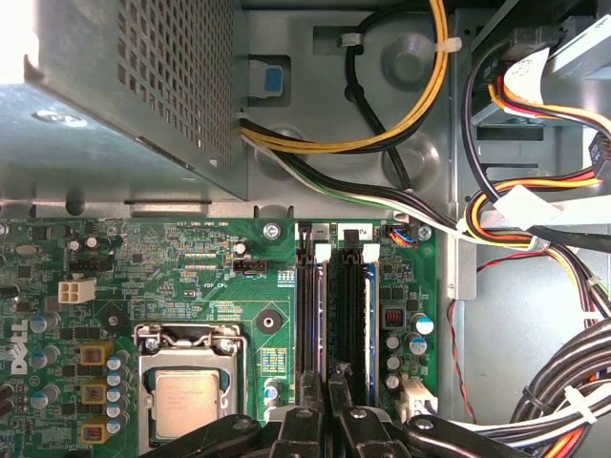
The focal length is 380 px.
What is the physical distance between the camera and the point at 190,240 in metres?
0.18

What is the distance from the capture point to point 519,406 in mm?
140

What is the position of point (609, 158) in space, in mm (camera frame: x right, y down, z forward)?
(88, -22, 107)

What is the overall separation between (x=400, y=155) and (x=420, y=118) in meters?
0.05

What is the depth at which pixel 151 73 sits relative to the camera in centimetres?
7.2

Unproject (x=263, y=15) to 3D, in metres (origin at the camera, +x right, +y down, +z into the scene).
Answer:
(-0.021, -0.112, 0.193)

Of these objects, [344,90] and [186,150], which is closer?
[186,150]

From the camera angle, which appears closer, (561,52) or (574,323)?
(561,52)

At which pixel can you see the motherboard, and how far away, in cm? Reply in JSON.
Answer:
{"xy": [192, 277], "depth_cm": 18.1}

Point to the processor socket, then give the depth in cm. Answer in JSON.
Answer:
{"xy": [186, 391], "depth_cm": 17.5}

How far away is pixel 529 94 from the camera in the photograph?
124 millimetres

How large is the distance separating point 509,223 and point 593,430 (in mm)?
137

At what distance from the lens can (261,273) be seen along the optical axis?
0.18 meters

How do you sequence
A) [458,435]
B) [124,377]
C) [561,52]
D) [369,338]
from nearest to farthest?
[458,435], [561,52], [369,338], [124,377]

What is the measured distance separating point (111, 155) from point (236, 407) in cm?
13.8

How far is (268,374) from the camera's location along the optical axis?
18.0 cm

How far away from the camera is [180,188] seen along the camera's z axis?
0.447 ft

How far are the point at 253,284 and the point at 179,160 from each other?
0.10m

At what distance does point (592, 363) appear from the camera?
12.6cm
